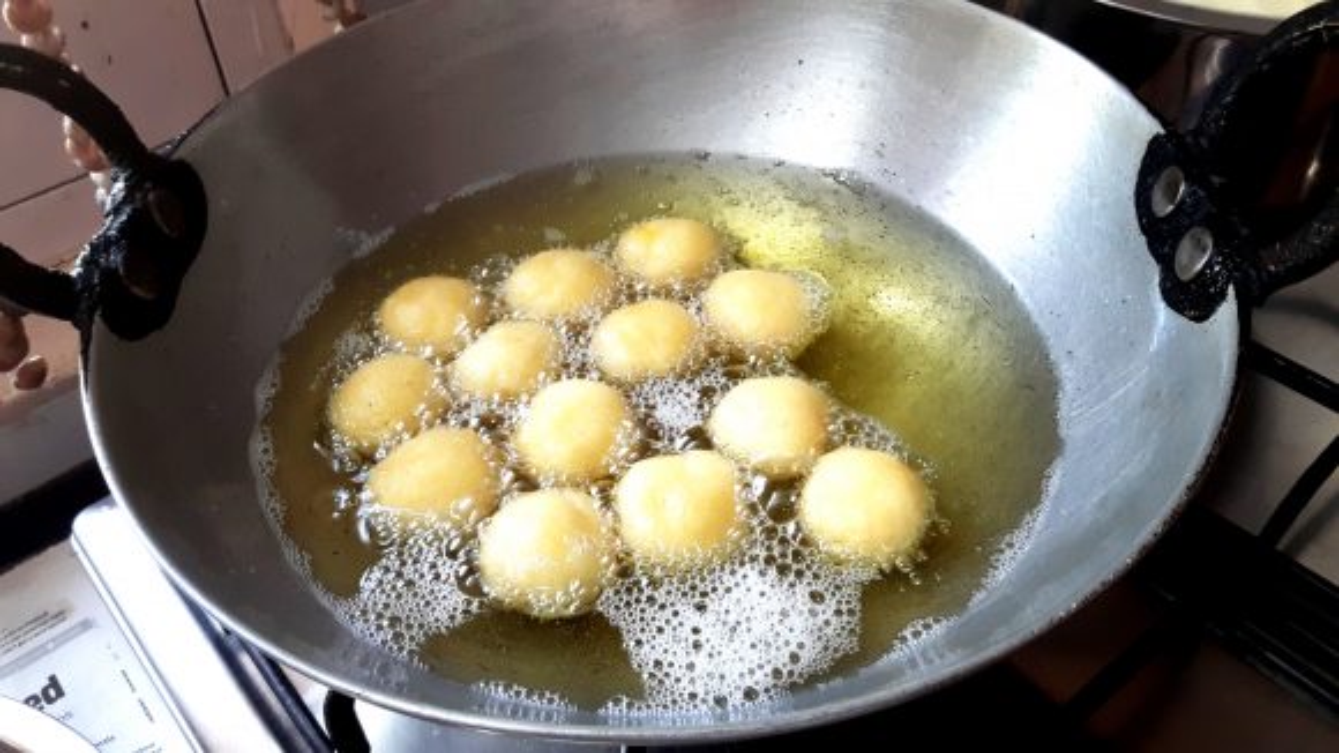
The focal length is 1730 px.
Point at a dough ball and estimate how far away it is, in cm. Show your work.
Pixel: (545, 553)
Edge pixels: (479, 567), (612, 541)
Size in pixels = sqrt((612 - 479)^2 + (567 - 541)^2) = 136 px
Physical size: about 3.6 cm
Distance = focal length * physical size / size in pixels = 1730 * 3.6 / 136 = 45.8 cm
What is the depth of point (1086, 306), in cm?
51.6
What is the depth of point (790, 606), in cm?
45.7
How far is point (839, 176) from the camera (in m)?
0.570
